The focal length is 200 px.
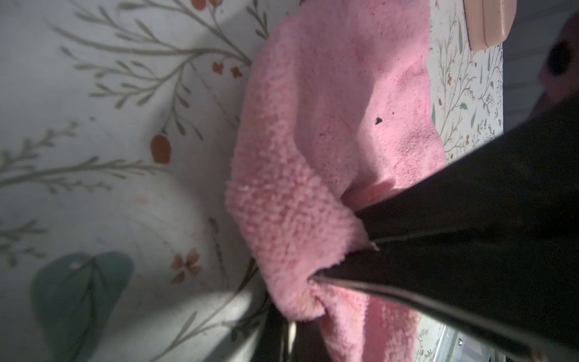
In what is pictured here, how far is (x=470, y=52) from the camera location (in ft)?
0.808

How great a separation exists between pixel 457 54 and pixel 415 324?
25.9cm

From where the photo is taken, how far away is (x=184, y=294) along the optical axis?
0.234 feet

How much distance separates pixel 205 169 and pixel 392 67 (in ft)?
0.382

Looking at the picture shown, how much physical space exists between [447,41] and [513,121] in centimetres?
43.0

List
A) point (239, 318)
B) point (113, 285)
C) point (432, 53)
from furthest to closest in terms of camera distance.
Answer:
point (432, 53) > point (239, 318) > point (113, 285)

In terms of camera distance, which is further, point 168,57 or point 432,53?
point 432,53

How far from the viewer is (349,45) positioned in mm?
96

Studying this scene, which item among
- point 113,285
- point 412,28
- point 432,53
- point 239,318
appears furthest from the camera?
point 432,53

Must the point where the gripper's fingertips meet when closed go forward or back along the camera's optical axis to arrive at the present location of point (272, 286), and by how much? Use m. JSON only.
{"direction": "back", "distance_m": 0.028}

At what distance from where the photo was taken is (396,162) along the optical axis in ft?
0.428

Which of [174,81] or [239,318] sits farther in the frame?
[239,318]

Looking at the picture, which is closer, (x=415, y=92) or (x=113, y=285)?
(x=113, y=285)

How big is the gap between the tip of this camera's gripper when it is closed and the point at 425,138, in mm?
133

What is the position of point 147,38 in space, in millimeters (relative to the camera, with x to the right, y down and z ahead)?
(-41, -39, 59)

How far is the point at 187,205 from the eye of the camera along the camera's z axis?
0.069 m

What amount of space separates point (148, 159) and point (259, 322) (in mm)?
79

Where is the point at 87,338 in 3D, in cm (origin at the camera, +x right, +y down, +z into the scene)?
(-5.6, 4.1, 5.7)

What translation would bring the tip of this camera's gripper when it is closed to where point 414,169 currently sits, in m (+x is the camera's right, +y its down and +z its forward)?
(0.084, -0.058, 0.041)

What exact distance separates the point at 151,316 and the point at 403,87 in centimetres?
16.7

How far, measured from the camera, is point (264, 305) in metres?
0.093

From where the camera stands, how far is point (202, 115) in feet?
0.229

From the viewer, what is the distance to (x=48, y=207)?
0.050 metres

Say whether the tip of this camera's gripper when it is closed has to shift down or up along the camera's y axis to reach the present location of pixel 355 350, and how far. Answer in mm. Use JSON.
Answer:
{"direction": "down", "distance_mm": 18}

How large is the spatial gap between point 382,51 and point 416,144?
6.3 cm

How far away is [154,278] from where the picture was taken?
6.5 centimetres

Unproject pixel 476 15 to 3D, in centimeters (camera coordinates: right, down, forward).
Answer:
(20.1, -16.6, 21.6)
